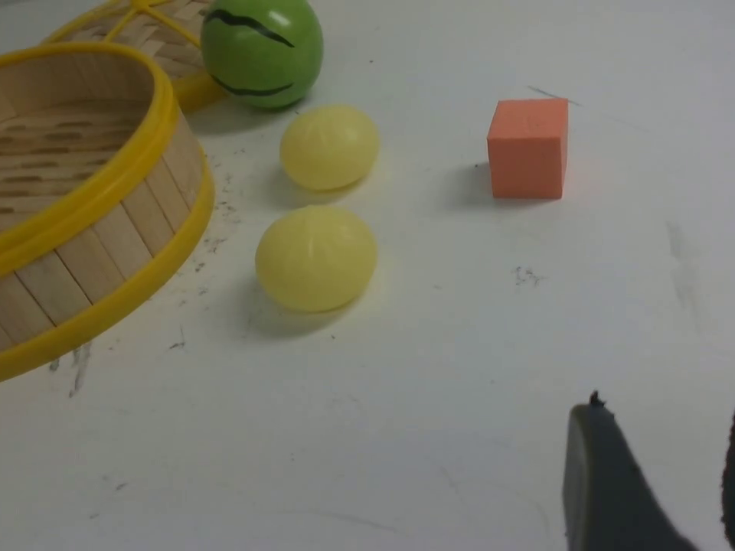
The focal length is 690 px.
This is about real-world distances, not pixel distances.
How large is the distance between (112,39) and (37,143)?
12.7 cm

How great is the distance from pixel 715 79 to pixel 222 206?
0.28 meters

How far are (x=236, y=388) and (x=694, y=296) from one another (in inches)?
7.52

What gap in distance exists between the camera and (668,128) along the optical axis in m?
0.36

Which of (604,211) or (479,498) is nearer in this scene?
(479,498)

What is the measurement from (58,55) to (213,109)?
3.86 inches

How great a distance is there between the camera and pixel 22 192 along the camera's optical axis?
39.7 centimetres

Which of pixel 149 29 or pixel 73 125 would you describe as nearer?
pixel 73 125

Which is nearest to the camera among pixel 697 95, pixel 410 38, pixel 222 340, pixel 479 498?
pixel 479 498

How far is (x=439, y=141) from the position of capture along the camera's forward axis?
39.6cm

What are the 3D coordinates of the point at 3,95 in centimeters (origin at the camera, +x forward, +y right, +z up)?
(45.9, -23.3, 11.5)

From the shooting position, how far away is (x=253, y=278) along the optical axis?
0.34 metres

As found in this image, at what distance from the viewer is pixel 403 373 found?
0.28 m

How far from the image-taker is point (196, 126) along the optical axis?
0.47 m

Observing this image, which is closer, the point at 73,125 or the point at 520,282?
the point at 520,282

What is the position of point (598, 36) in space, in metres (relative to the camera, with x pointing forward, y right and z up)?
(0.446, 0.149, 0.154)

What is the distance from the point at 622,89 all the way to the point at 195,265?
0.26 metres

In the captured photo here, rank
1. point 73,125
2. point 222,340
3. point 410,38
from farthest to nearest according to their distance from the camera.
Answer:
point 410,38 > point 73,125 > point 222,340

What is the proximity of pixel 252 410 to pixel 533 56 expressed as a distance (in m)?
0.30

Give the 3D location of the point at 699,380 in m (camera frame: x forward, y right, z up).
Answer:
(0.246, 0.120, -0.038)

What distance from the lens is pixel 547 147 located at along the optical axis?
318 mm

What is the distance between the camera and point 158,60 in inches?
19.63

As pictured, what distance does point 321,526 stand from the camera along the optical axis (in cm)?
23.8
